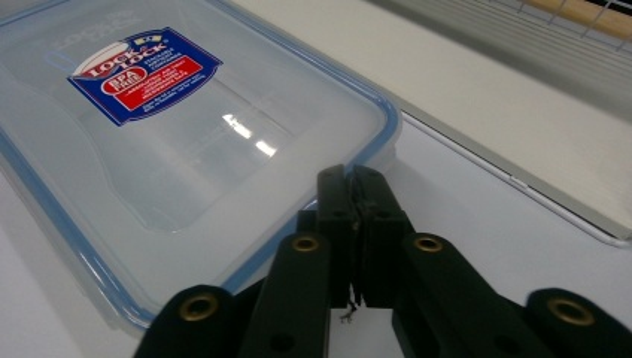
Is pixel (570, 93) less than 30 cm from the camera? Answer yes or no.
yes
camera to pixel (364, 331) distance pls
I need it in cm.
approximately 14.8 cm
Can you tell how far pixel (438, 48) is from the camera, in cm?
approximately 24.2 cm
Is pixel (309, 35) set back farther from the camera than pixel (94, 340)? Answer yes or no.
yes
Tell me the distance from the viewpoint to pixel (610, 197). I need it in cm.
approximately 17.4 cm
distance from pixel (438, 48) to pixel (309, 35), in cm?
approximately 9.9 cm
